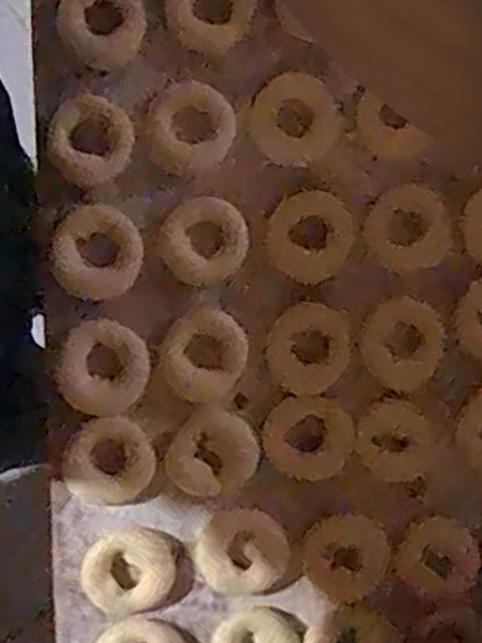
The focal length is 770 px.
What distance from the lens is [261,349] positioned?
0.615 metres

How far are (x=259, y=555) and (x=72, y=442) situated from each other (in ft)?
0.560

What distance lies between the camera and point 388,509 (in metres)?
0.630

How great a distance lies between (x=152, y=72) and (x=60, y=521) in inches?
14.29

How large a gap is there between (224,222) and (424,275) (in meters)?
0.168

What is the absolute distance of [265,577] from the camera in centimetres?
61.6

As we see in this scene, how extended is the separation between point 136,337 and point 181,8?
259 millimetres

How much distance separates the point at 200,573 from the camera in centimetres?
61.0

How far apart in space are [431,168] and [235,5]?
203 millimetres

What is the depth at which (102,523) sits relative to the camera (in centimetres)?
59.8

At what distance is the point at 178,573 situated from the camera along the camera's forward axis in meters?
0.607

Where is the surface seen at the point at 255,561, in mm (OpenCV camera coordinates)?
(11, 187, 613)

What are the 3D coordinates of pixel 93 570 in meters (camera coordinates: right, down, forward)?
(-0.114, 0.192, 0.598)

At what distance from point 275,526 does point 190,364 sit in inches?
5.63

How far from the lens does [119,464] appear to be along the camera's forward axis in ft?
1.960

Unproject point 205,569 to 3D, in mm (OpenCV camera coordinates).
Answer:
(-28, 193, 610)

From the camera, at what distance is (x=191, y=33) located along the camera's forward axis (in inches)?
23.70

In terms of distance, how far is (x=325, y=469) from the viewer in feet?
2.040
